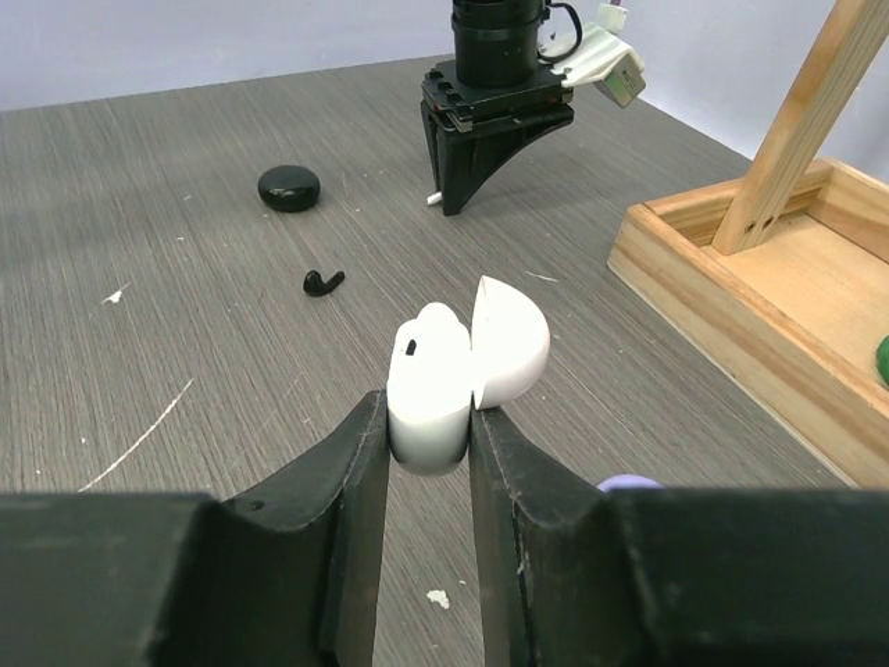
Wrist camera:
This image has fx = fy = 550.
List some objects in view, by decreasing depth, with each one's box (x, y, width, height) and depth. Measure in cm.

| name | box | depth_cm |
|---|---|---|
| black round object | [258, 165, 63, 48] | 42.4 |
| wooden tray | [608, 0, 281, 486] | 41.8 |
| small black curved object | [303, 270, 43, 27] | 36.2 |
| green ball | [875, 336, 14, 48] | 35.2 |
| black round object | [451, 0, 94, 89] | 34.6 |

